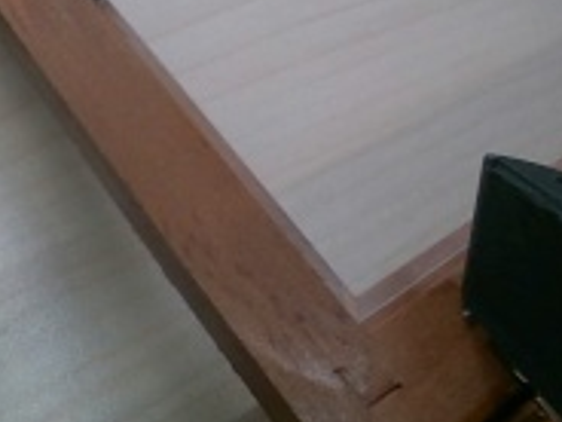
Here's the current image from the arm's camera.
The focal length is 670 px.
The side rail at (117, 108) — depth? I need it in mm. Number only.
97
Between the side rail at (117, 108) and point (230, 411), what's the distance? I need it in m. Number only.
0.069
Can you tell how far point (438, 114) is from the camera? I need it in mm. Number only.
193
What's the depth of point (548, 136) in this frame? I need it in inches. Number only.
8.1
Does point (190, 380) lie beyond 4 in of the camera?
Yes.
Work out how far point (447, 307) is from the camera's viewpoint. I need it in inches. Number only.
3.9
